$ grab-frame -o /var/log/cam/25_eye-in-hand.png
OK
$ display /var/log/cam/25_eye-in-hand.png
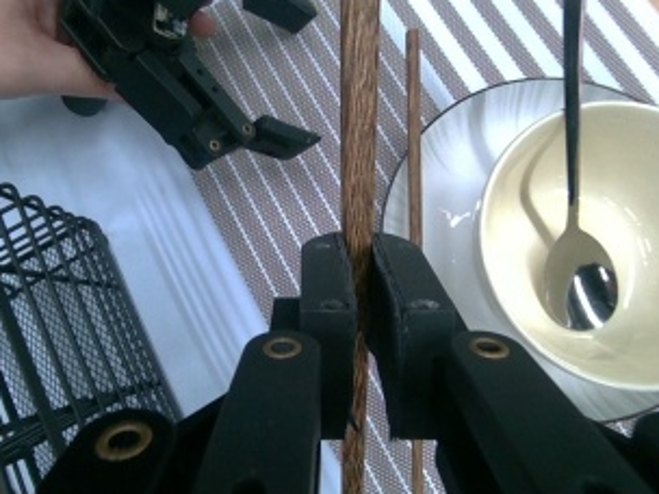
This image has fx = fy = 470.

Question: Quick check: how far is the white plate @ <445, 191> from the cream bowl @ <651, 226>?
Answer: approximately 0.102 m

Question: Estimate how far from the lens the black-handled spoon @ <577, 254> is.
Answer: approximately 0.226 m

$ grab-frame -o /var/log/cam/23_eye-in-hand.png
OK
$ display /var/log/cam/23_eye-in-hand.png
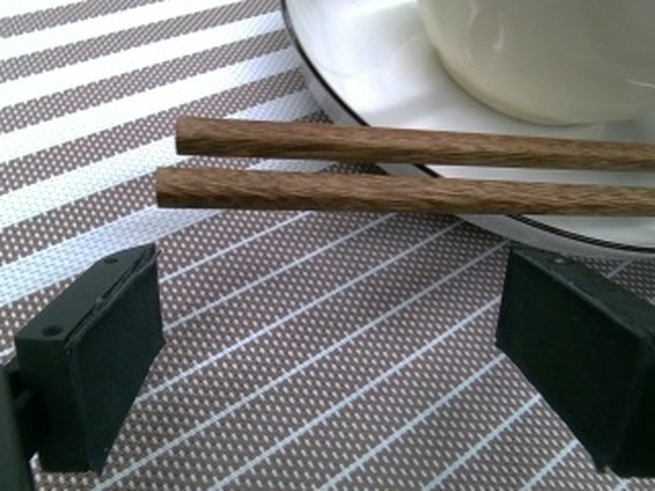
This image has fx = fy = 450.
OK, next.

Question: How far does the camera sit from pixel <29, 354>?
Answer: approximately 0.059 m

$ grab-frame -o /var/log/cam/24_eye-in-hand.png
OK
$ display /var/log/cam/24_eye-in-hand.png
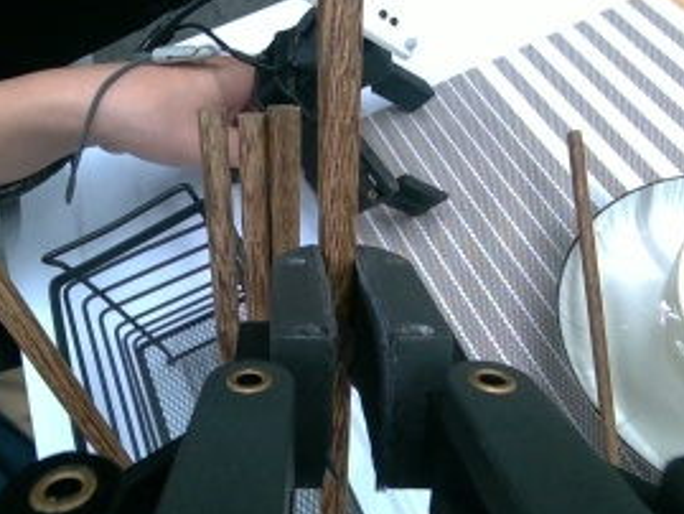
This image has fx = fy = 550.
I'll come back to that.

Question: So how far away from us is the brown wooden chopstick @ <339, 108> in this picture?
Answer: approximately 0.088 m

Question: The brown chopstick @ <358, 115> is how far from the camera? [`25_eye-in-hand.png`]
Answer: approximately 0.088 m

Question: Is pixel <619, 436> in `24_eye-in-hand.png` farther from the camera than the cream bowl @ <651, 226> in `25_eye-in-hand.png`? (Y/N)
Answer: Y

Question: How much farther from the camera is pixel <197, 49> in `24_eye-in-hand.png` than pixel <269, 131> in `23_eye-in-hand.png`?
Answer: 0.235 m

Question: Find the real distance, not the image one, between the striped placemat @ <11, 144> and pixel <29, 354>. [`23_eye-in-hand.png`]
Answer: approximately 0.100 m

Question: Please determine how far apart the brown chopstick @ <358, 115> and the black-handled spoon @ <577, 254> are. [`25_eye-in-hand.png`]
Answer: approximately 0.180 m

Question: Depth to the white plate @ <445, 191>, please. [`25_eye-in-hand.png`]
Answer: approximately 0.268 m

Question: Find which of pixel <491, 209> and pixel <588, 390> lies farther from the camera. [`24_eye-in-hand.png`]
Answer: pixel <491, 209>

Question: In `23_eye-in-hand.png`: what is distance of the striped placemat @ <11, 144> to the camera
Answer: approximately 0.128 m

